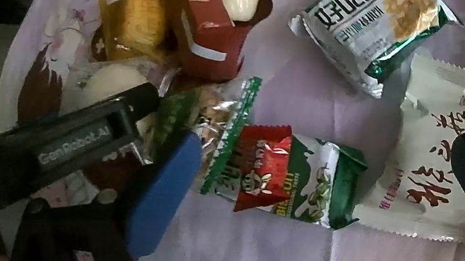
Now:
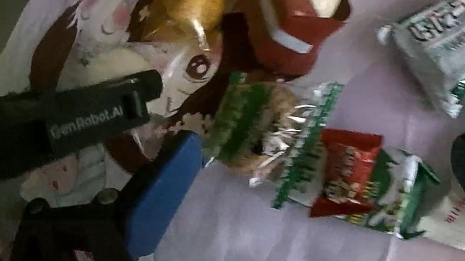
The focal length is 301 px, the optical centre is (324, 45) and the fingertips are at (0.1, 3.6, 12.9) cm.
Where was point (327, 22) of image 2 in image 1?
[234, 28]
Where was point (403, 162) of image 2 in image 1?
[319, 150]
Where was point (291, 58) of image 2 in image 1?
[214, 66]
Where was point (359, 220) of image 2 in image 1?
[285, 212]
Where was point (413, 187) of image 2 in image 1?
[335, 175]
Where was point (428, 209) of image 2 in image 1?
[362, 196]
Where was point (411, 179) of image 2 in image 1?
[330, 167]
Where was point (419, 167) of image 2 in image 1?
[339, 154]
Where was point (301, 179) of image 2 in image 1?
[230, 177]
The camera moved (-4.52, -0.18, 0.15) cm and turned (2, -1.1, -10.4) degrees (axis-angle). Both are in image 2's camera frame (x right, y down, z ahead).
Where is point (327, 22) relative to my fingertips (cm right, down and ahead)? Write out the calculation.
In image 1: (234, 28)
Lens distortion: small
With the camera's turn undone = (234, 28) rotated by (-2, 1.1, 10.4) degrees = (244, 23)
Shift in x = 244 - 327 = -83 px
Pixels from centre = 244 - 324 = -80 px
Depth = (focal length · move right - pixels from centre · move ahead) / shift = (301 · (-4.52) - (-80) · 0.15) / (-83) = (-1360.52 - (-12)) / (-83) = -1348.52 / (-83) = 16.2 cm
Right of the camera = (x - centre x) · depth / focal length = (327 - 324) · 16.2 / 301 = 0.2 cm
Down from the camera = (y - centre y) · depth / focal length = (22 - 45) · 16.2 / 301 = -1.2 cm
Offset = (right, down, depth) - fingertips = (0.2, -1.2, 16.2) - (0.1, 3.6, 12.9) = (0.1, -4.8, 3.3) cm
Between the fingers? no
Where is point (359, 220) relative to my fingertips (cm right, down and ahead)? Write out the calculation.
In image 1: (285, 212)
Lens distortion: too large to triangulate
Estimated depth ≈ 11.7 cm
Right of the camera ≈ 1.6 cm
Down from the camera ≈ 7.8 cm
Offset = (right, down, depth) - fingertips = (1.6, 7.8, 11.7) - (0.1, 3.6, 12.9) = (1.5, 4.2, -1.2) cm
Between the fingers? no
